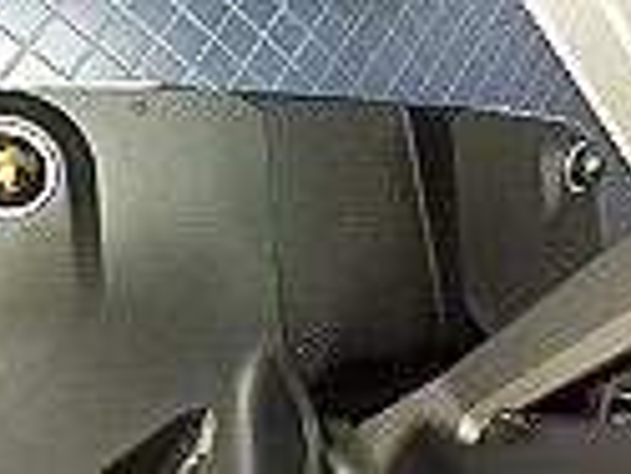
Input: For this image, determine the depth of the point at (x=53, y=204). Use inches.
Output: about 10.4 inches
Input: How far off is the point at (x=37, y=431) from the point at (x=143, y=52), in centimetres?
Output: about 45.8 centimetres
